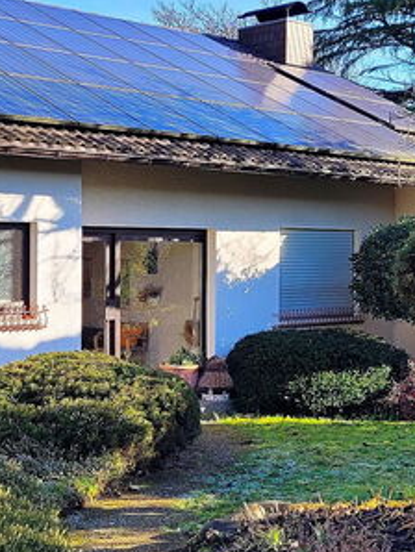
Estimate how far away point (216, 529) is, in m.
6.62
